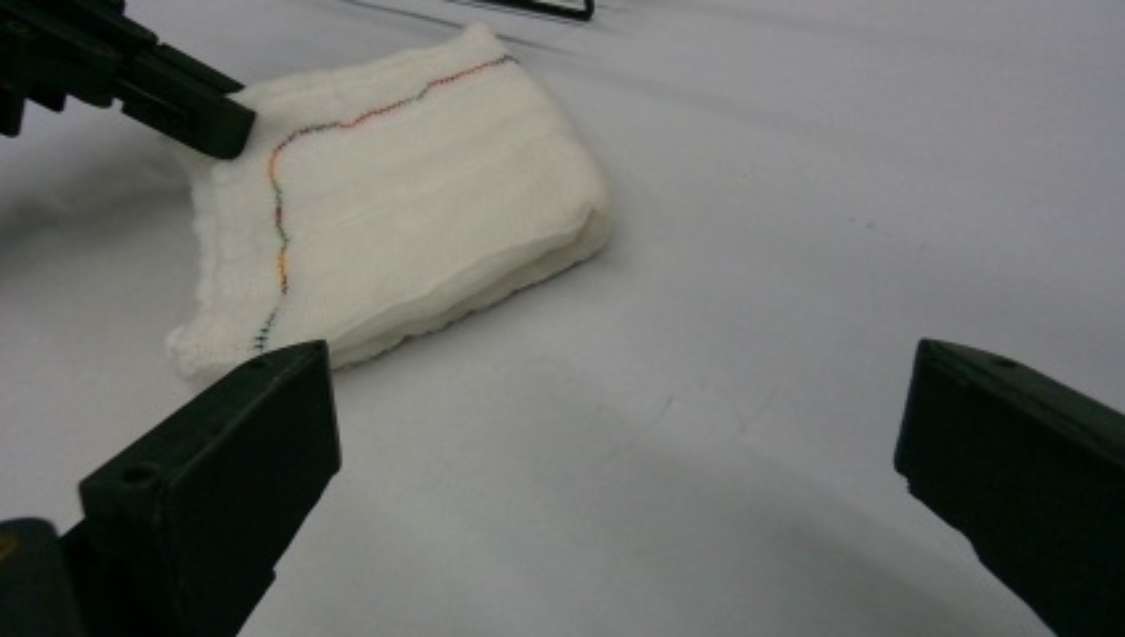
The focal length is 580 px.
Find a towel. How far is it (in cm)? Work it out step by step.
Position in the image: (412, 200)
Edge pixels: (199, 253), (585, 148)
Span in the image = sqrt((585 - 199)^2 + (253 - 148)^2) = 400 px
Real span: about 13.7 cm
Depth = focal length * real span / span in the image = 580 * 13.7 / 400 = 19.9 cm
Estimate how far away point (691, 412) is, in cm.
14.2
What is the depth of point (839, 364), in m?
0.141
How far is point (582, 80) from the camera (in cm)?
24.1
